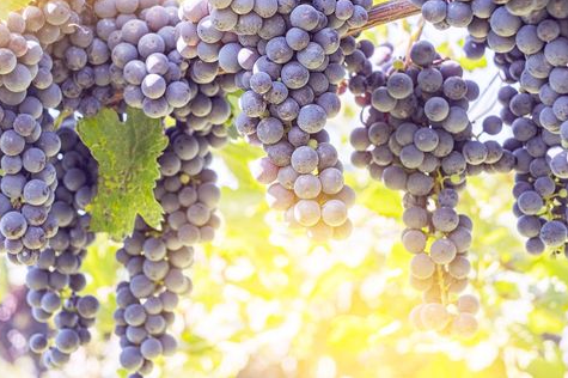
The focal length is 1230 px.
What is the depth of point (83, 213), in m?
0.81
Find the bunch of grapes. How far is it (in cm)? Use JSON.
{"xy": [429, 175], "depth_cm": 74.7}
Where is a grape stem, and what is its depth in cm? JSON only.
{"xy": [388, 13], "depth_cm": 69.5}
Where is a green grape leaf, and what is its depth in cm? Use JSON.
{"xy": [123, 169], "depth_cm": 78.4}
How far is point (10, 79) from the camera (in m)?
0.70
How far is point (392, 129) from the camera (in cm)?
75.5
